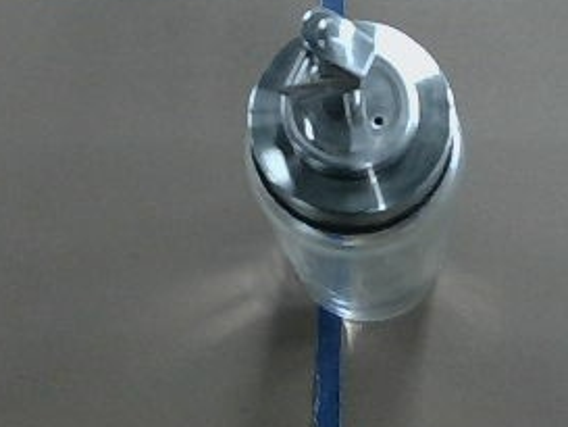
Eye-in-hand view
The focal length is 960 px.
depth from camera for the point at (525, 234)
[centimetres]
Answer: 39.1
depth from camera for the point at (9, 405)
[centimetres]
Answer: 39.5
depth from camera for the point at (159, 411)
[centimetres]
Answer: 39.0
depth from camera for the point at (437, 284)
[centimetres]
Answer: 39.0
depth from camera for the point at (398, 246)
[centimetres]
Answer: 25.9
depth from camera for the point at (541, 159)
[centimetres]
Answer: 39.7
